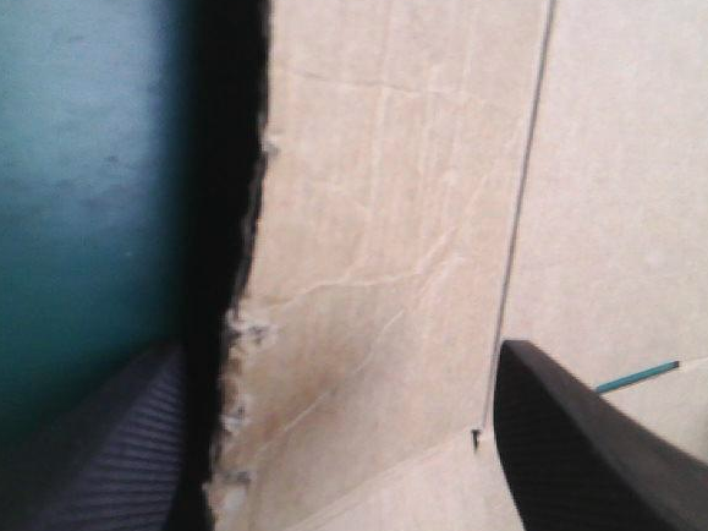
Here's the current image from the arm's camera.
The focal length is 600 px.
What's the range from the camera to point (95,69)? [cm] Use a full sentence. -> The photo places point (95,69) at a depth of 10.0cm.
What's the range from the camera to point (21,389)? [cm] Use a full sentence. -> The photo places point (21,389) at a depth of 10.8cm.
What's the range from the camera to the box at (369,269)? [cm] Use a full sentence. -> The photo places the box at (369,269) at a depth of 13.5cm.
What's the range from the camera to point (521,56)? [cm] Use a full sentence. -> The photo places point (521,56) at a depth of 15.3cm.
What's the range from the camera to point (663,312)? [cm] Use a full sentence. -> The photo places point (663,312) at a depth of 23.1cm.
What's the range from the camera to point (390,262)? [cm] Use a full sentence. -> The photo places point (390,262) at a depth of 13.9cm.
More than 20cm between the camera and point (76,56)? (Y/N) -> N.
